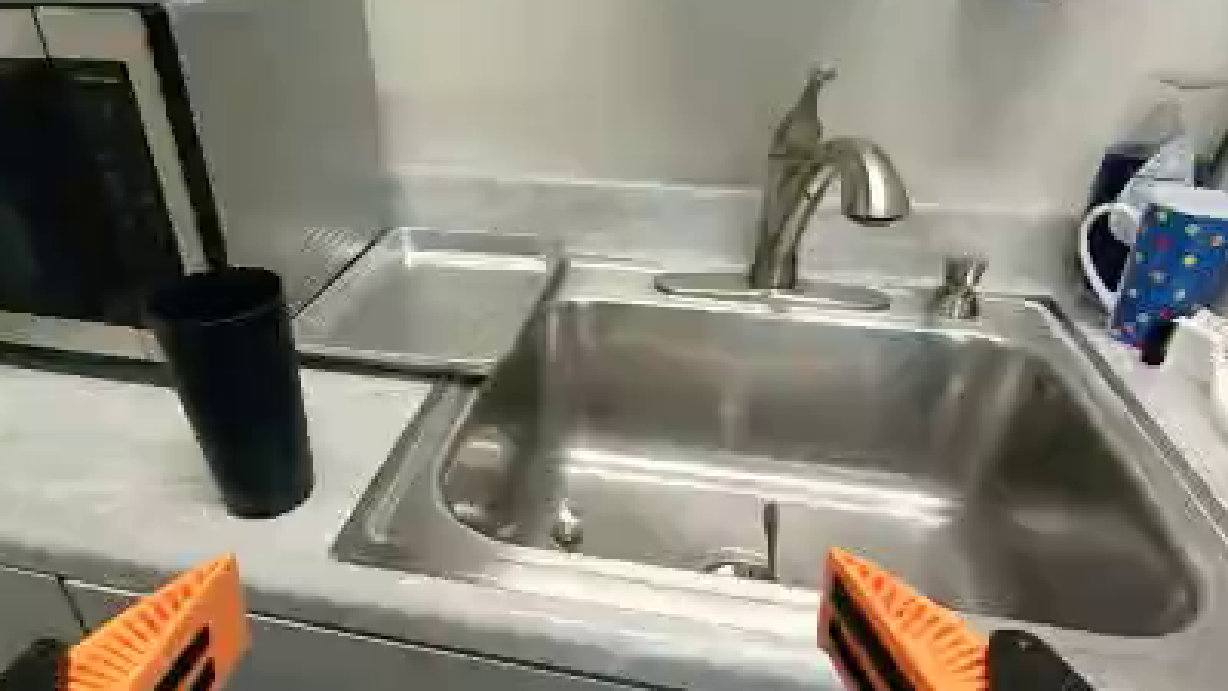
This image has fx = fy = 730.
Input: If I'm looking through this camera, how far away is the pale counter?
(a) 56.9 cm
(b) 187.1 cm
(c) 103.2 cm
Output: (a)
Input: How long is the black cup please?
(a) 11.3 cm
(b) 17.9 cm
Output: (b)
Input: At what distance from the camera does the tray appear?
(a) 83.7 cm
(b) 117.8 cm
Output: (a)
Input: Need the closer of the smooth steel sink and the black cup to the camera.
(a) the black cup
(b) the smooth steel sink
Output: (a)
